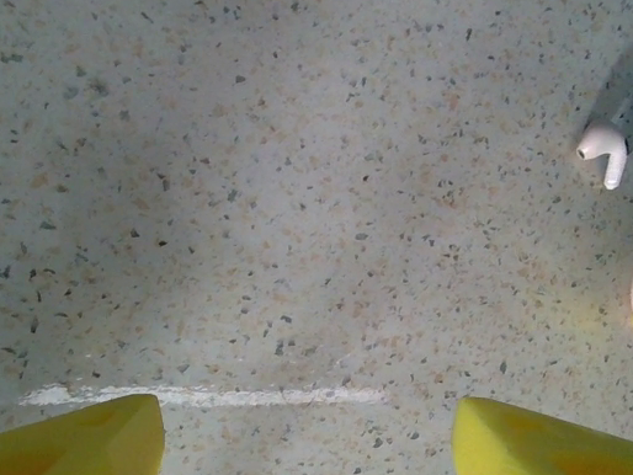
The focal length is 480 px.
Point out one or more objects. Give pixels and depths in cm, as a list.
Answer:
- table [276, 133]: 15.1 cm
- white earbud [601, 151]: 19.4 cm

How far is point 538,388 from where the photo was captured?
0.693 ft

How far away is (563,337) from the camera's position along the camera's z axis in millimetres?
213

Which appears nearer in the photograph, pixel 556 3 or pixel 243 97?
pixel 243 97

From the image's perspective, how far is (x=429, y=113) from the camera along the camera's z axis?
17.2 cm

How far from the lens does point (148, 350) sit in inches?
5.70

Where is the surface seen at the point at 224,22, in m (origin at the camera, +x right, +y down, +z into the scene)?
(-0.027, -0.063, 0.141)

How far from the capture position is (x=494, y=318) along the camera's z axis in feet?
0.64

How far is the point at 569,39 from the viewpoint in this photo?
192 mm

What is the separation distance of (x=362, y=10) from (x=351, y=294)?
9.5 cm

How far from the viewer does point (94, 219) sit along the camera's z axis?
0.441ft

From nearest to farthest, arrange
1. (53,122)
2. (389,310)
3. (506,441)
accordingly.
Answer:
(506,441), (53,122), (389,310)

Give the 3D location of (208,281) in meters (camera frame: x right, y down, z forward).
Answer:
(-0.034, 0.014, 0.149)

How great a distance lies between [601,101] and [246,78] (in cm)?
15.1

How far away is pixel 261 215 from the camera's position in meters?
0.15

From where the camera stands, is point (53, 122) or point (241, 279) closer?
point (53, 122)

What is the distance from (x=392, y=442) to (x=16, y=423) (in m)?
0.13

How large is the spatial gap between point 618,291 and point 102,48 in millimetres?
231
